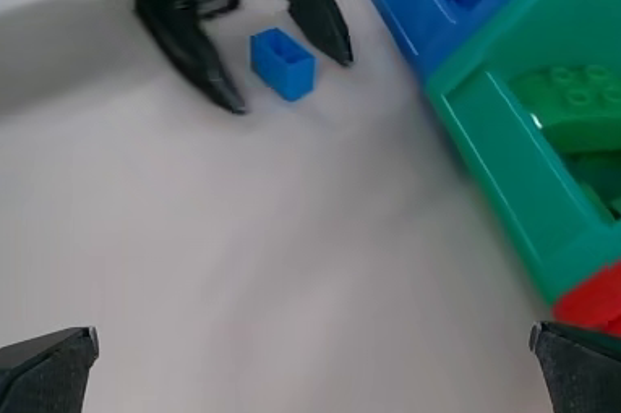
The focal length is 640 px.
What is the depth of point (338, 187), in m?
0.288
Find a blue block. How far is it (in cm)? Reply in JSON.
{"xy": [281, 60], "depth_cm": 30.5}
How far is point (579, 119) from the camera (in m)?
0.248
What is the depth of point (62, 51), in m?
0.347
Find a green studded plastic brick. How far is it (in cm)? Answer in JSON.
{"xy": [586, 112], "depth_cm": 24.9}
